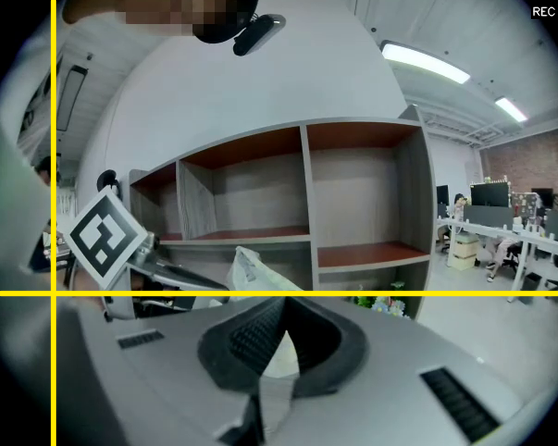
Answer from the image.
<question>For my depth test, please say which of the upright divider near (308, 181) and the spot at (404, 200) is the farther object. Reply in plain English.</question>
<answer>The spot at (404, 200) is more distant.</answer>
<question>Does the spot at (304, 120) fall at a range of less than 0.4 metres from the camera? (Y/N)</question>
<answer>Y.</answer>
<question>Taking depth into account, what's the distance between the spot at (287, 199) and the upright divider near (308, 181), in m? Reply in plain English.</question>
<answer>Just about 0.145 metres.</answer>
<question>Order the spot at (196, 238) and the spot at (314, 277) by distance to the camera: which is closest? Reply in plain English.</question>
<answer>Closer: the spot at (314, 277)</answer>
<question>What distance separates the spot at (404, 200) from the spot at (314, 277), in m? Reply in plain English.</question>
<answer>0.300 metres</answer>
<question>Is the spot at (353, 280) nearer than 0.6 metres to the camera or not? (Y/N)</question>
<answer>Y.</answer>
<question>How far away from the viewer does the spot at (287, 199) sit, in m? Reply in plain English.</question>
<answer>It's about 0.374 metres away.</answer>
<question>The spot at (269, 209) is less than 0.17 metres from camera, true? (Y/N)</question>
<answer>N.</answer>
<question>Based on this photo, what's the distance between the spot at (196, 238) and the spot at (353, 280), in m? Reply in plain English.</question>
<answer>Looks like 0.451 metres.</answer>
